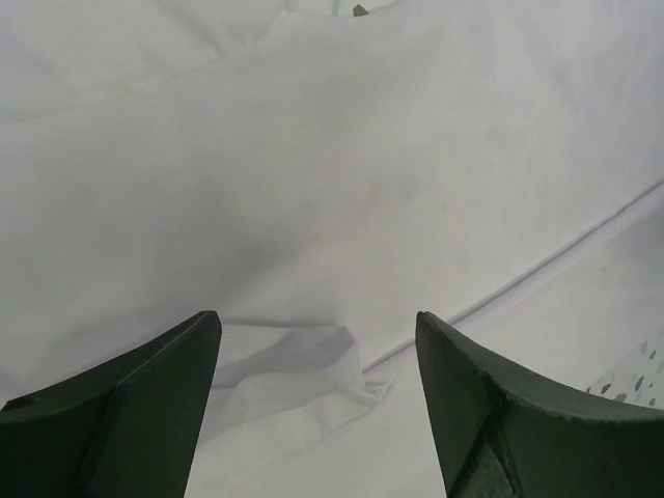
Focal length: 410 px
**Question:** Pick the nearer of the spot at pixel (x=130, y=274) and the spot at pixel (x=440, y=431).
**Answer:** spot at pixel (x=440, y=431)

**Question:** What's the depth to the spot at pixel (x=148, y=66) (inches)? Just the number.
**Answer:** 6.4

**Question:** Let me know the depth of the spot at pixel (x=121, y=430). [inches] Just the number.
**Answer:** 3.1

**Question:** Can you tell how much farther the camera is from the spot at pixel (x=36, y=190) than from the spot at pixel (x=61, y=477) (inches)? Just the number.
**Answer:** 3.6

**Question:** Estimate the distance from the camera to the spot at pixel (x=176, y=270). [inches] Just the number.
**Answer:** 7.2

